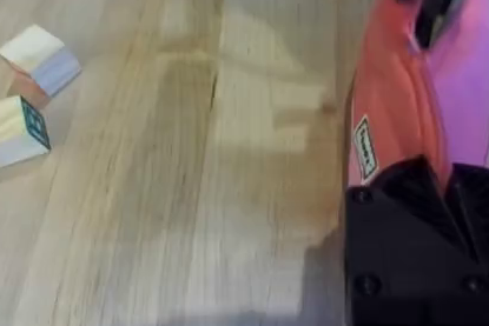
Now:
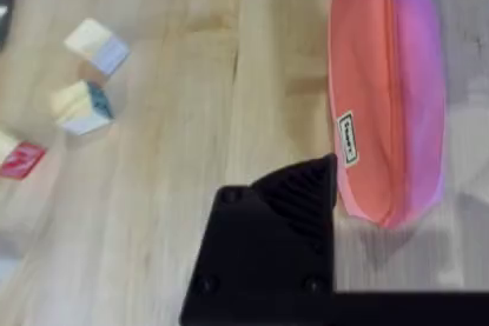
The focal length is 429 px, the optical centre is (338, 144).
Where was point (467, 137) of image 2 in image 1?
hidden
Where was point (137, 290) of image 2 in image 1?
out of view
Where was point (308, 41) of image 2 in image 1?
[298, 69]
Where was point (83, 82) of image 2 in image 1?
[16, 98]
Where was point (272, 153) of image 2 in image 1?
[256, 193]
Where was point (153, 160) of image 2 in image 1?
[101, 200]
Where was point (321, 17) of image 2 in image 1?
[312, 45]
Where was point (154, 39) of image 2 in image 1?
[115, 58]
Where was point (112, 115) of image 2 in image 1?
[49, 144]
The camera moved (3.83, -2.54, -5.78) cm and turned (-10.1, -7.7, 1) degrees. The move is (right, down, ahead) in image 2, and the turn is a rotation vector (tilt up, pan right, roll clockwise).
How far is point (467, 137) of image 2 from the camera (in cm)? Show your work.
In image 1: hidden, so can't triangulate
Depth ~ 34.9 cm
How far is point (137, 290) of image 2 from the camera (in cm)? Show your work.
In image 1: out of view, so can't triangulate
Depth ~ 32.5 cm
